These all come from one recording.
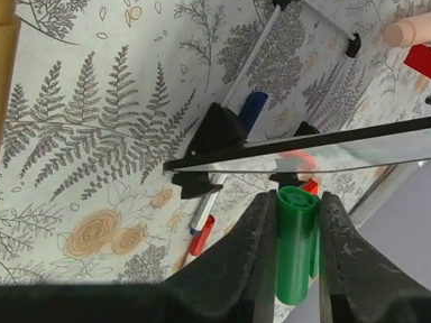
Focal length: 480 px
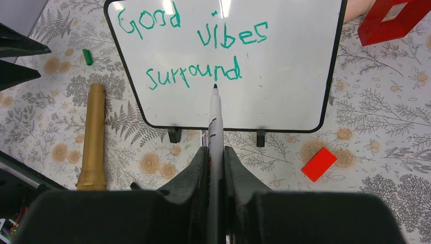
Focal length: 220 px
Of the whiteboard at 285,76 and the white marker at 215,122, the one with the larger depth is the whiteboard.
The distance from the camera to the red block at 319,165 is 335mm.
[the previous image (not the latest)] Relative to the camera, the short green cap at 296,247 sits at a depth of 130mm.
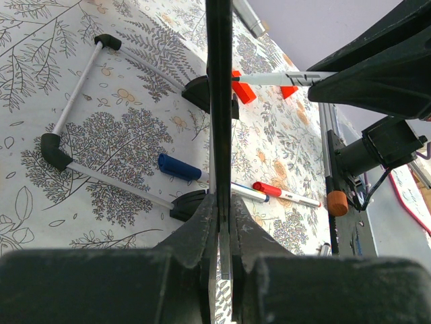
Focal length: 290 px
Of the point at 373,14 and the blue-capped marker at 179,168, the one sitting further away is the point at 373,14.
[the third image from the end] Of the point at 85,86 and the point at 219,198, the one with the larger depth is the point at 219,198.
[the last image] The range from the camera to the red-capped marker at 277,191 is 347mm.
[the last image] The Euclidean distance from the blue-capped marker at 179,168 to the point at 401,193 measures 829mm.
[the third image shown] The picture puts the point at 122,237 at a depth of 196mm.
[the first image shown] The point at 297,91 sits 431mm from the camera.
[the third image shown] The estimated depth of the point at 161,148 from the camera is 263mm.
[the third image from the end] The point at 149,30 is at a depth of 273mm.
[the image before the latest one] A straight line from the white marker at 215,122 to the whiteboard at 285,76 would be 182mm long.
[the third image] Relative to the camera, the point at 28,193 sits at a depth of 171mm.
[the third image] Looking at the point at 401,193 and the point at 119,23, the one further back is the point at 401,193.
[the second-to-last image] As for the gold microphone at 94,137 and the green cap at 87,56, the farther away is the green cap.
